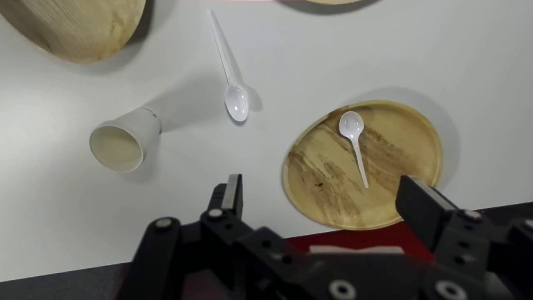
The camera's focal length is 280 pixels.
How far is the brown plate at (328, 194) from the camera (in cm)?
48.0
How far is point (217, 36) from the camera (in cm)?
41.3
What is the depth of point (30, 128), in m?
0.514
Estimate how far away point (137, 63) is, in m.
0.441
